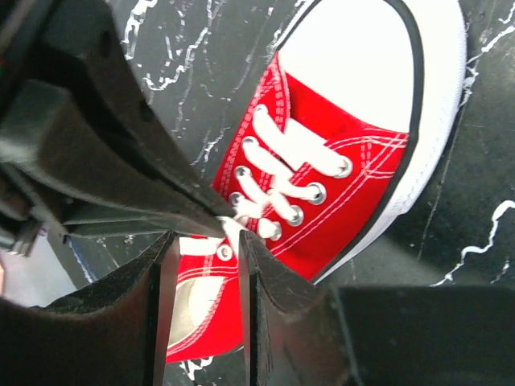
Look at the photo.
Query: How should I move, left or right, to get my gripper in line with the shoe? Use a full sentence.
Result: With the gripper as reference, the shoe sits to the right.
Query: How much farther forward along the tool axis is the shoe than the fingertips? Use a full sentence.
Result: The gripper's remaining advance to be level with the shoe is 0.9 in.
